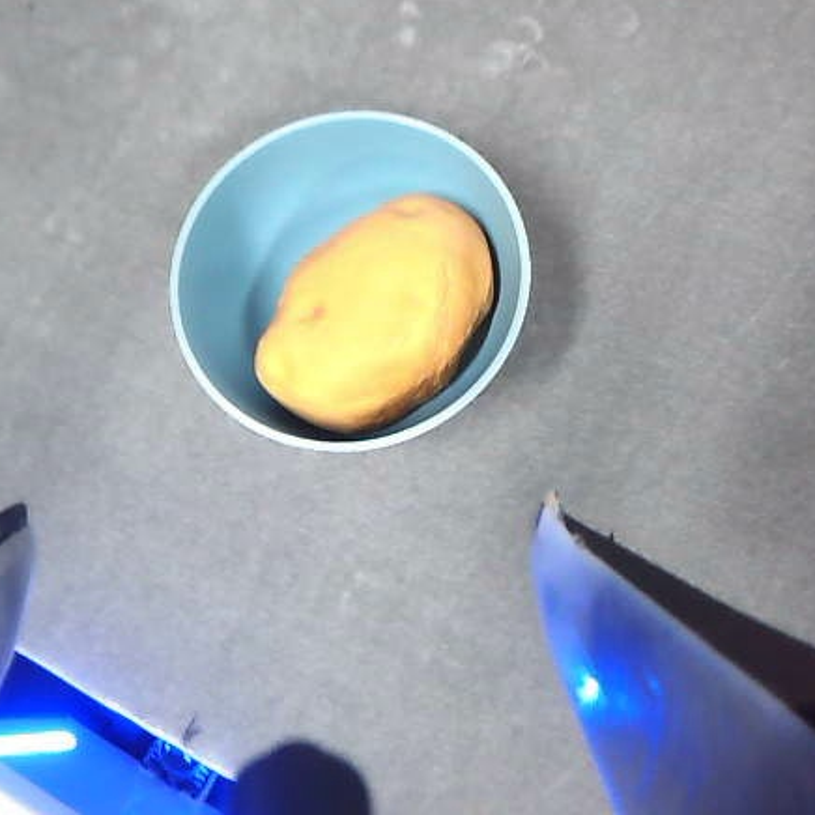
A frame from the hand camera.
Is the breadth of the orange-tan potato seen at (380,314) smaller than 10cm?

yes

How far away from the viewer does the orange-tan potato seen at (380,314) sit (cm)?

27.5cm

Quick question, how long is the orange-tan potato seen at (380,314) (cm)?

9.1cm

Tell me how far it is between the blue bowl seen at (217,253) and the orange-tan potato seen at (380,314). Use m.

0.072m

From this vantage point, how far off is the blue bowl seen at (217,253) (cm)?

31.2cm

